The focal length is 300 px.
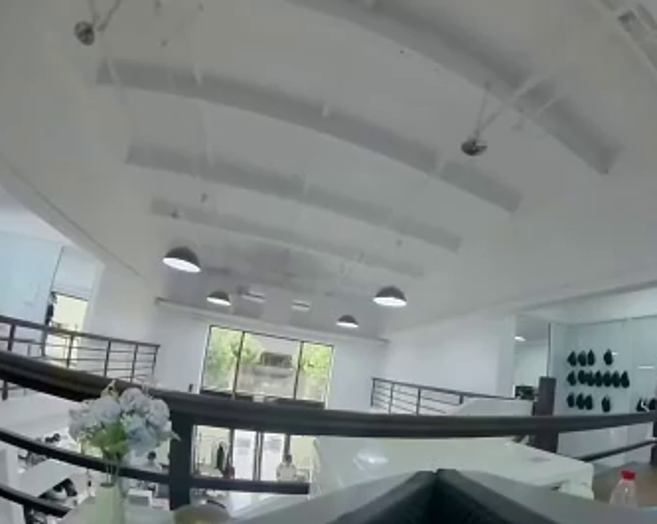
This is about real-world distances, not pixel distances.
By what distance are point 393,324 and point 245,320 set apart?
3.322 m

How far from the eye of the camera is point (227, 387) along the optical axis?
6.469m

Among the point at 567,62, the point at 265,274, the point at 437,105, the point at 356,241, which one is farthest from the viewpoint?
the point at 265,274

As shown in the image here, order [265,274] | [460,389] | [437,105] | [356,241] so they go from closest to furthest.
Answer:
[437,105] < [460,389] < [356,241] < [265,274]

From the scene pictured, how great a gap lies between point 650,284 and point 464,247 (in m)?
3.167

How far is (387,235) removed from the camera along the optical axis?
515.6 cm

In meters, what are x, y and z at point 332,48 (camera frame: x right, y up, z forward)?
(-0.071, 1.871, 2.479)

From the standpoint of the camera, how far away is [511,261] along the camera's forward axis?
11.487 feet

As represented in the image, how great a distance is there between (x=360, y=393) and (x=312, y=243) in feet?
11.314

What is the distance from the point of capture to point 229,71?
2.968m

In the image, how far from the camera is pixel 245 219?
569.6 cm

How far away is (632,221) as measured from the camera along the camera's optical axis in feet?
6.143

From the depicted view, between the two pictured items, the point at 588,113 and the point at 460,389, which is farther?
the point at 460,389

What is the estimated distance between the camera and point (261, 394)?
6.382 m

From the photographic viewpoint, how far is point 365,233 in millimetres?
5292

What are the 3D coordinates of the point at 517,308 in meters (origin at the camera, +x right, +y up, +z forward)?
(2.333, -0.528, 3.172)

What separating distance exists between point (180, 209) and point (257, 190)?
191.3 centimetres

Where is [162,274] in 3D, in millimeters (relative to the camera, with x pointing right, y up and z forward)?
(-3832, -193, 6980)

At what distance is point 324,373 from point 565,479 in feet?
21.944

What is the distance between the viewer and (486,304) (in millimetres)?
3781

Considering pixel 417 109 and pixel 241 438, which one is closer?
pixel 417 109

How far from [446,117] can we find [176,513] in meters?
3.403
